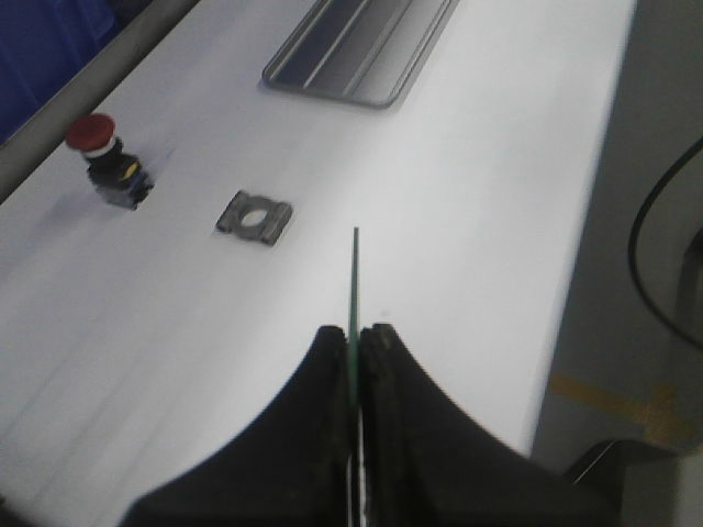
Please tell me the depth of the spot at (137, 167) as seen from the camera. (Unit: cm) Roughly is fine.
45 cm
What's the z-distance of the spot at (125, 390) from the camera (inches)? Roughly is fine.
15 in
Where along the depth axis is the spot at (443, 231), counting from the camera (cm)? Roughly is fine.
42 cm
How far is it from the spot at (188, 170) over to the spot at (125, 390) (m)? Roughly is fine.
0.20 m
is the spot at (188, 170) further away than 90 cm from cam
nope
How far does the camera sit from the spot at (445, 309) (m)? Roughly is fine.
0.38 m
